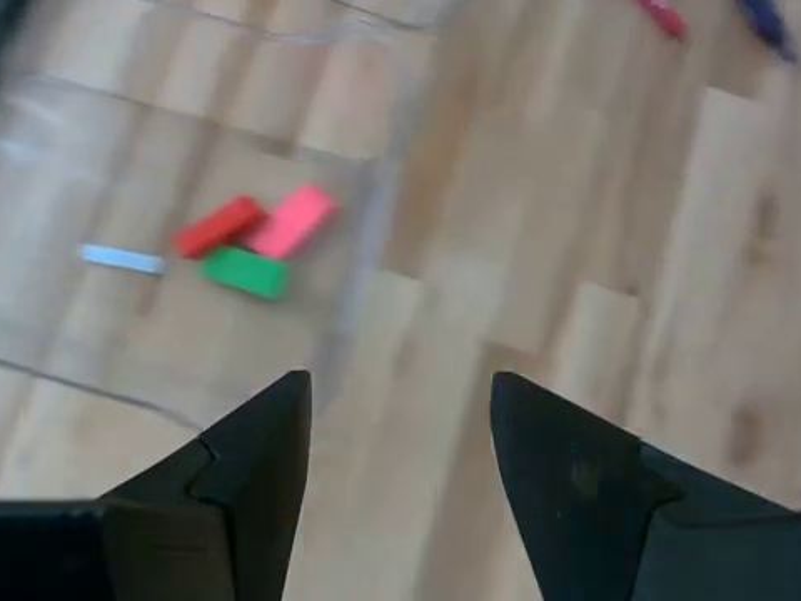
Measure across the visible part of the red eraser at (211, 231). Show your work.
Actual size ≈ 4.7 cm
Opposite edges: (179, 251), (257, 205)
Size in the image = √((257 - 179)² + (251 - 205)²) = 91 px
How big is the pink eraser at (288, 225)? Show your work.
Actual size ≈ 4.9 cm
Opposite edges: (260, 252), (325, 192)
Size in the image = √((325 - 260)² + (252 - 192)²) = 88 px
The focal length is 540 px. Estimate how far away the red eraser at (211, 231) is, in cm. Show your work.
Distance from the camera = focal length · actual size / size in the image = 540 · 4.7 / 91 = 27.9 cm
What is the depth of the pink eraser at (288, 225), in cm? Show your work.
Distance from the camera = focal length · actual size / size in the image = 540 · 4.9 / 88 = 30.1 cm
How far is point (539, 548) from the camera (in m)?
0.09
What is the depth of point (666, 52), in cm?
32.7
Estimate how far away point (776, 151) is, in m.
0.32
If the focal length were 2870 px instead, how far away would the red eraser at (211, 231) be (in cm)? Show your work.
Distance from the camera = focal length · actual size / size in the image = 2870 · 4.7 / 91 = 148.2 cm
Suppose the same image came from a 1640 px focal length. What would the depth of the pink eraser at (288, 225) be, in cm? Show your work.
Distance from the camera = focal length · actual size / size in the image = 1640 · 4.9 / 88 = 91.3 cm
